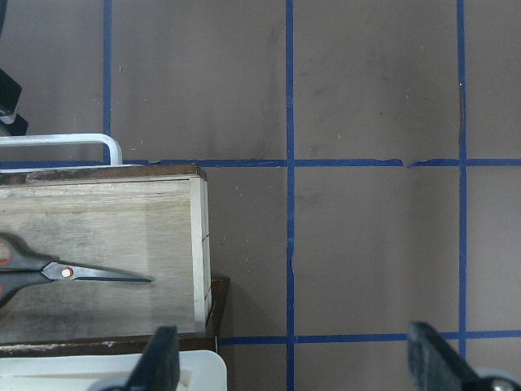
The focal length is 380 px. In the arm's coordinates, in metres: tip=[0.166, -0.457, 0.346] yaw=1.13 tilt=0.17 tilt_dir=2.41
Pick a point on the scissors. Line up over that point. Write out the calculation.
Scissors: at (28, 268)
Going straight down, the gripper lands at: (261, 255)
Offset right in the image ≈ -0.230 m
Offset up in the image ≈ 0.007 m, after correcting for the viewing angle (in raw pixels, the point is below the landing spot)
Image right, in the arm's axes = (cos(yaw), sin(yaw)) = (cos(1.13), sin(1.13)) = (0.427, 0.904)
Image up, in the arm's axes = (-sin(yaw), cos(yaw)) = (-0.904, 0.427)
Move = offset right * image right + offset up * image up = -0.230 * (0.427, 0.904) + 0.007 * (-0.904, 0.427) = (-0.105, -0.205) m
New position = tip + move = (0.166, -0.457) + (-0.105, -0.205) = (0.061, -0.662) m
Distance to move = sqrt((-0.105)^2 + (-0.205)^2) = 0.230 m
Lined up already (within 0.02 m)? 0.230 >= 0.02, so no
